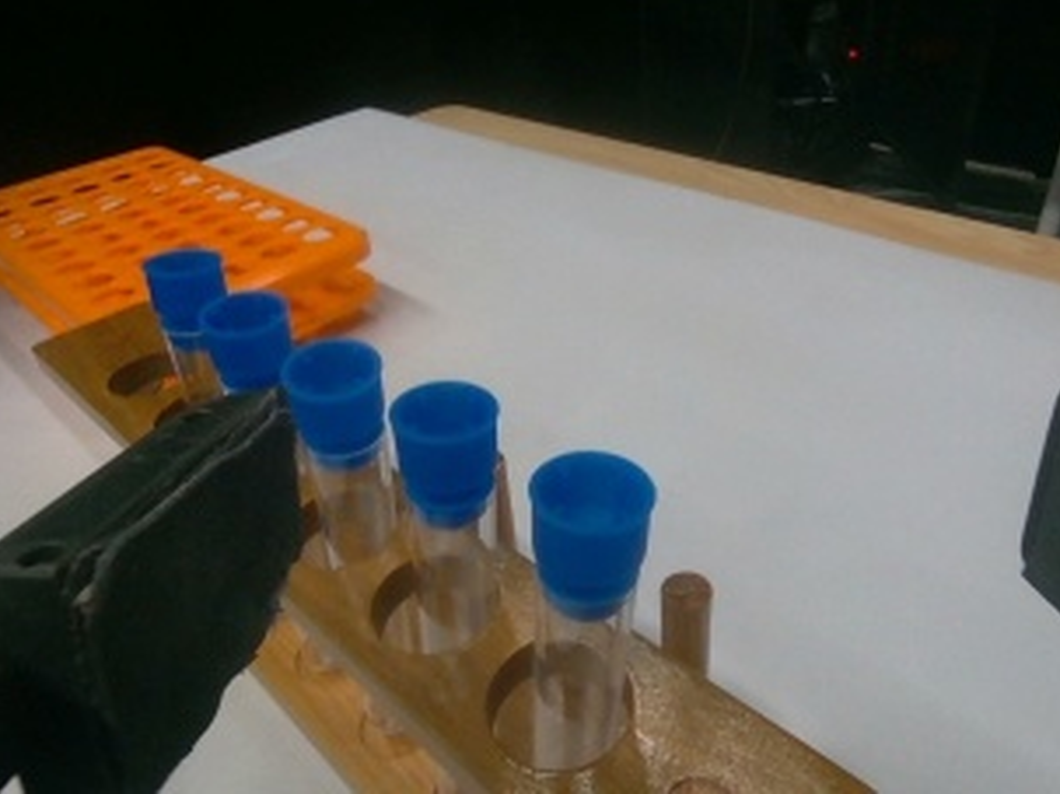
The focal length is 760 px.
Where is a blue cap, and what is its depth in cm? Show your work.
Position in the image: (592, 491)
Edges: (590, 451), (601, 616)
Apparent size = sqrt((601 - 590)^2 + (616 - 451)^2) = 165 px
Real size ≈ 2.2 cm
Distance from the camera = focal length * real size / apparent size = 760 * 2.2 / 165 = 10.1 cm
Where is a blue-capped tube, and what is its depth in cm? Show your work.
Position in the image: (442, 414)
Edges: (410, 520), (493, 510)
Apparent size = sqrt((493 - 410)^2 + (520 - 510)^2) = 84 px
Real size ≈ 1.3 cm
Distance from the camera = focal length * real size / apparent size = 760 * 1.3 / 84 = 11.8 cm
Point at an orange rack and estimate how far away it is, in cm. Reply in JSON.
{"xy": [68, 229], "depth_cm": 39.1}
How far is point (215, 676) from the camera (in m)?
0.068
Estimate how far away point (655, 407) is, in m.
0.316
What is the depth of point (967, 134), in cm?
155.9
